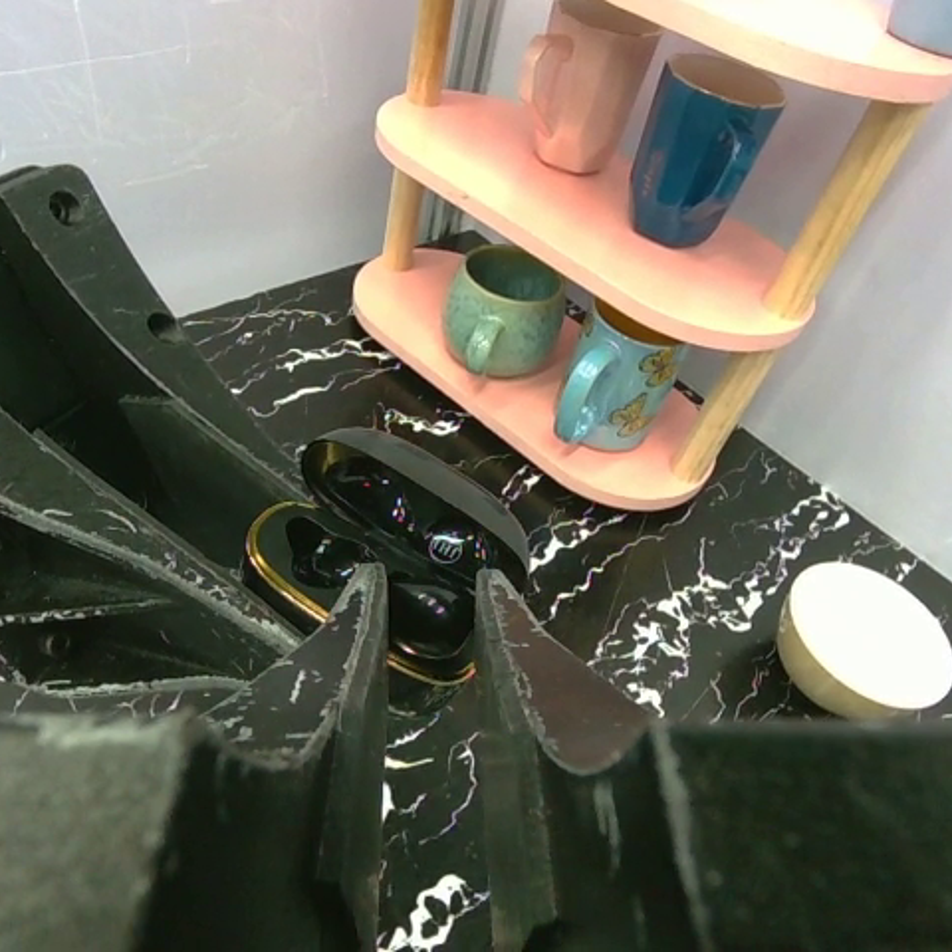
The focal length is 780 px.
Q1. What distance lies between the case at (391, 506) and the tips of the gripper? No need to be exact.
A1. About 2 cm.

